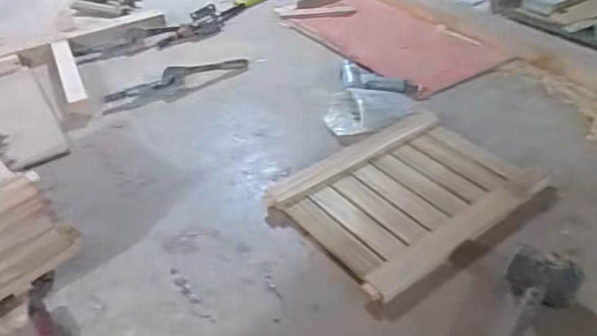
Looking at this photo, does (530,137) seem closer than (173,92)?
Yes

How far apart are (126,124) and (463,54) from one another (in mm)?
899

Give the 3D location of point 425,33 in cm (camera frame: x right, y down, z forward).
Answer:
(37.2, -39.4, 152.9)

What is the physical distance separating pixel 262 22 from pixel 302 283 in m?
1.110

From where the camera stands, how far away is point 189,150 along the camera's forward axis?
3.722 ft

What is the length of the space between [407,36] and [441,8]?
13.0 centimetres

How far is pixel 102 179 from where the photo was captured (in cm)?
108.3

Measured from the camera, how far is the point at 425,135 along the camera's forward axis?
3.517 ft

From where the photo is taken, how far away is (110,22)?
174.7 cm

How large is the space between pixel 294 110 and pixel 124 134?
397mm

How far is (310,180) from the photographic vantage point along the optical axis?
97.1cm

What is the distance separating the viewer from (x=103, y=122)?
48.86 inches

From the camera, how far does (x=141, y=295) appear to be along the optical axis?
0.813 metres

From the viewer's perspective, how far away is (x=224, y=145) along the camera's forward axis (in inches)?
44.92

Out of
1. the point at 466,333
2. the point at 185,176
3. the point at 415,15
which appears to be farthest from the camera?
the point at 415,15

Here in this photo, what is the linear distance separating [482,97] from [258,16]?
825mm

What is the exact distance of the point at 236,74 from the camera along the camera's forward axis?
1383mm

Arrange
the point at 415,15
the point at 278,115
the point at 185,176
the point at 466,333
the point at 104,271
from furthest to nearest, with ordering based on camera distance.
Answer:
the point at 415,15
the point at 278,115
the point at 185,176
the point at 104,271
the point at 466,333

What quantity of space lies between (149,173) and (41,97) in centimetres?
55.3

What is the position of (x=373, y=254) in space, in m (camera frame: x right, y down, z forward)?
(0.119, 0.136, 0.822)

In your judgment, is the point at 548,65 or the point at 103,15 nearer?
the point at 548,65

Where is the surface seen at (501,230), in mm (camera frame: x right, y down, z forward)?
(334, 102, 858)

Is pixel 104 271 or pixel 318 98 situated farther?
pixel 318 98
